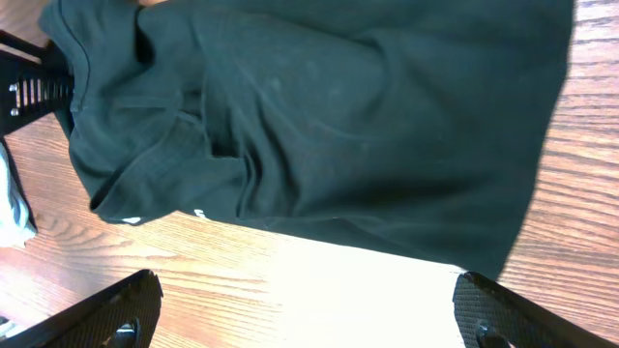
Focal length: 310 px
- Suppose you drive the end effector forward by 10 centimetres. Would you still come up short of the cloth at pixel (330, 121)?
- yep
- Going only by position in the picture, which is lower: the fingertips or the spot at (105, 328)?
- the spot at (105, 328)
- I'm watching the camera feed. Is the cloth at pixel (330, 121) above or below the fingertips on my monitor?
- above
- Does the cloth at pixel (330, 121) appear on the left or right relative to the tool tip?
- right
